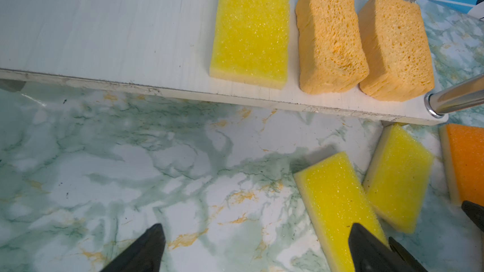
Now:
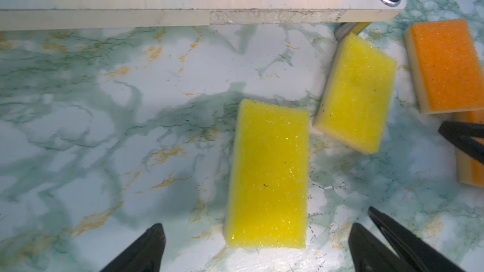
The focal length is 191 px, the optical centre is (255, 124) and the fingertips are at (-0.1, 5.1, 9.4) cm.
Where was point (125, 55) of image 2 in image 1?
[225, 111]
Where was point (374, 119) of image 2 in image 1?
[411, 202]
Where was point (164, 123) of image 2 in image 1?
[245, 170]
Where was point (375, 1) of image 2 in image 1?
[423, 111]
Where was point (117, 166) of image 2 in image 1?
[208, 198]
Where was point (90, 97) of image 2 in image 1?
[198, 140]
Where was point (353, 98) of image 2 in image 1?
[395, 181]
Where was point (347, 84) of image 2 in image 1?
[391, 168]
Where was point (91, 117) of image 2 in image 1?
[196, 156]
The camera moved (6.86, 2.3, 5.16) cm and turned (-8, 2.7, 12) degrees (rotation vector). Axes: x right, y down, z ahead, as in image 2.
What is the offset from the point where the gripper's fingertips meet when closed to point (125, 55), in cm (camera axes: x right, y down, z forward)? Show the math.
In image 1: (225, 111)
Lens distortion: small
Without the rotation = (225, 111) rotated by (8, -2.7, -12) degrees = (210, 91)
Shift in x = 210 - 125 = 85 px
Pixels from centre = 210 - 255 = -45 px
Depth = (focal length × move right - pixels from centre × move ahead) / shift = (191 × 6.86 - (-45) × 5.16) / 85 = (1310.26 - (-232.2)) / 85 = 1542.46 / 85 = 18.1 cm
Right of the camera ≈ -12.5 cm
Down from the camera ≈ -6.2 cm
Offset = (right, down, depth) - fingertips = (-12.5, -6.2, 18.1) - (-0.1, 5.1, 9.4) = (-12.4, -11.3, 8.7) cm
Would the fingertips close on that exact spot? no
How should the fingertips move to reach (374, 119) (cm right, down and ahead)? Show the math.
In image 1: (411, 202)
Lens distortion: small
Without the rotation = (411, 202) rotated by (8, -2.7, -12) degrees = (401, 140)
Shift in x = 401 - 374 = 27 px
Pixels from centre = 401 - 255 = 146 px
Depth = (focal length × move right - pixels from centre × move ahead) / shift = (191 × 6.86 - 146 × 5.16) / 27 = (1310.26 - 753.36) / 27 = 556.9 / 27 = 20.6 cm
Right of the camera = (x - centre x) × depth / focal length = (374 - 255) × 20.6 / 191 = 12.8 cm
Down from the camera = (y - centre y) × depth / focal length = (119 - 124) × 20.6 / 191 = -0.5 cm
Offset = (right, down, depth) - fingertips = (12.8, -0.5, 20.6) - (-0.1, 5.1, 9.4) = (12.9, -5.6, 11.2) cm
Would the fingertips close on that exact spot? no
